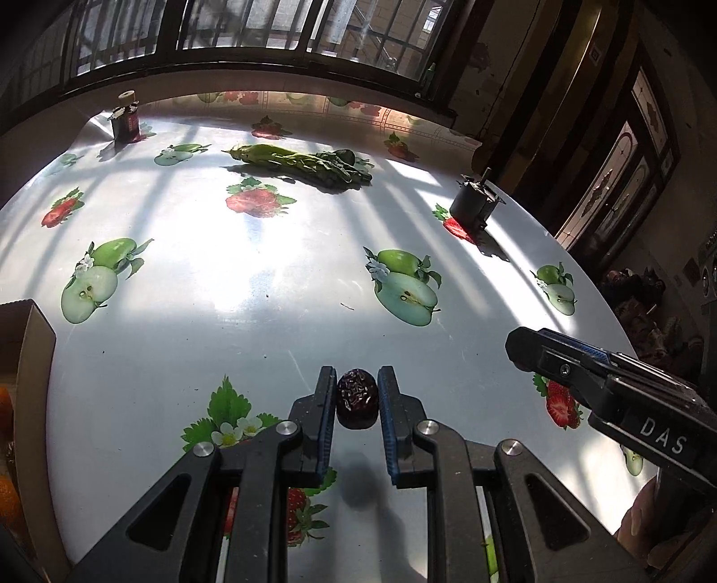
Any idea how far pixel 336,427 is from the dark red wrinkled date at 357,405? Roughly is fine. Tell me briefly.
About 2 in apart.

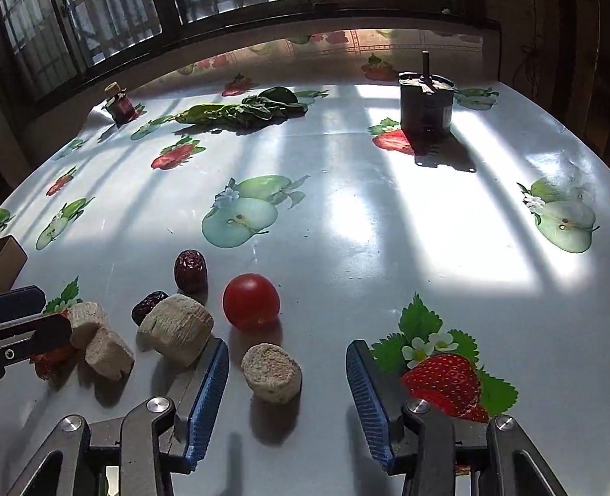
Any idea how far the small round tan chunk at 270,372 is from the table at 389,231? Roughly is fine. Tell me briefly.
About 5 in apart.

